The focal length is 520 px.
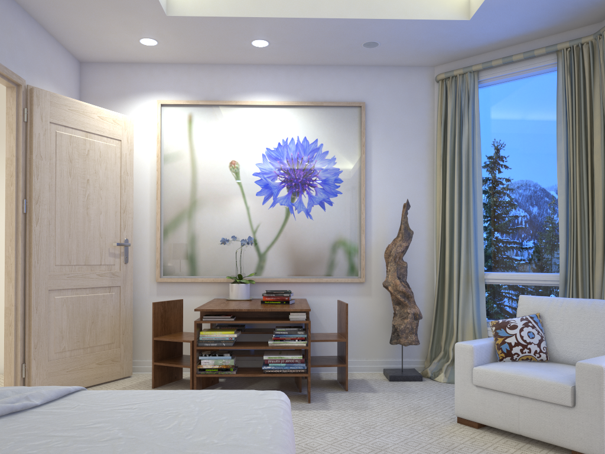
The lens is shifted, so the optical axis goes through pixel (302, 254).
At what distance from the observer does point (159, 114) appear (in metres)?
4.20

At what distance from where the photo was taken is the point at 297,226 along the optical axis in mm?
4243

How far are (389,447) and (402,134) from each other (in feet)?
8.59

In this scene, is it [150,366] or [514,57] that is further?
[150,366]

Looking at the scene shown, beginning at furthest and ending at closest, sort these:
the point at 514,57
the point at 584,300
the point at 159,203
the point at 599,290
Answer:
the point at 159,203
the point at 514,57
the point at 599,290
the point at 584,300

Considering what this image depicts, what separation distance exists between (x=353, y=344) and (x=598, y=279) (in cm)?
182

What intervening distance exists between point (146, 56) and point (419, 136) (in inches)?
89.1

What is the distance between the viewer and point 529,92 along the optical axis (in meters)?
3.86

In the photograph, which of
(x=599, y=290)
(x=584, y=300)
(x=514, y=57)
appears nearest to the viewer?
(x=584, y=300)

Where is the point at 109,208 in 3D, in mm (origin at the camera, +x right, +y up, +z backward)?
(-1428, 341, -3872)

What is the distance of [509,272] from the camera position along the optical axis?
3.92 metres

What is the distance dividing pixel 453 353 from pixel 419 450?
1.63 m

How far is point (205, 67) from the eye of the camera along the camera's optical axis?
13.9ft

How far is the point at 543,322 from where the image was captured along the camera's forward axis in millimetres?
2961

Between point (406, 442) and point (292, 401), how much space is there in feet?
3.12

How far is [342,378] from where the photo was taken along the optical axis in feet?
12.3

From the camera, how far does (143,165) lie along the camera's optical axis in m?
4.22

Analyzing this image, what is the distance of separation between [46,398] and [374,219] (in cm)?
318

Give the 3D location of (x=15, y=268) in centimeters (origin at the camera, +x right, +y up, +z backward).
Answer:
(-180, -8, -328)

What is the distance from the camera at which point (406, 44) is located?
3854 mm

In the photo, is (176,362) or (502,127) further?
(502,127)

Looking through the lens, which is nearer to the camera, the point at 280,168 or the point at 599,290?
the point at 599,290

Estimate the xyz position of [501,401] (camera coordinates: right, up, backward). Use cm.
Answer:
(103, -75, -270)
